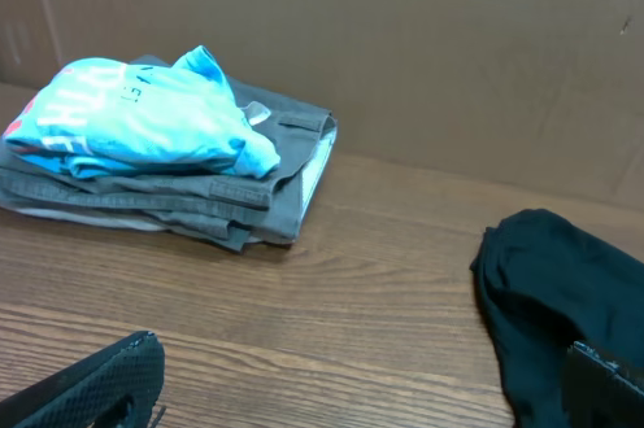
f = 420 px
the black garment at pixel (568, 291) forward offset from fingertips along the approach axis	23 centimetres
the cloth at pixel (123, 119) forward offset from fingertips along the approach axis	26 centimetres
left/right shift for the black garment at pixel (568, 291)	right 18 centimetres
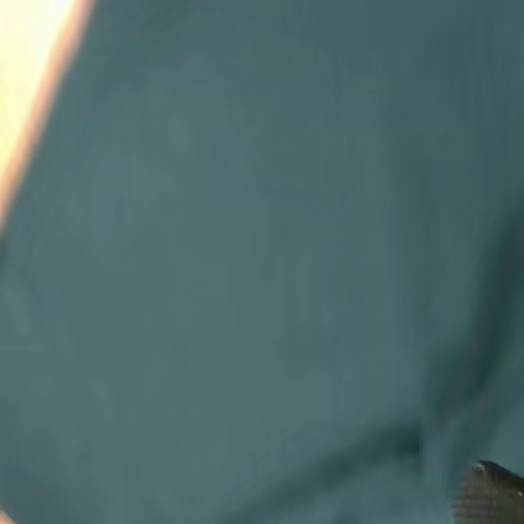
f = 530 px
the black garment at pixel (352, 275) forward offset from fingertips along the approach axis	14 centimetres
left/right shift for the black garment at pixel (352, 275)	right 6 centimetres
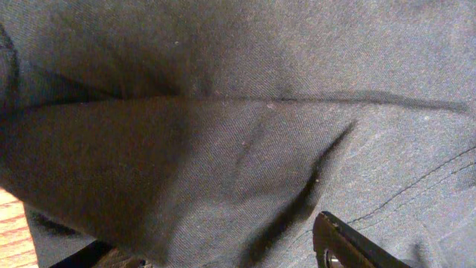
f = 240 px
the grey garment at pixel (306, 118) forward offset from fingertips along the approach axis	2 centimetres
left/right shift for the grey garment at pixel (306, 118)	right 3 centimetres
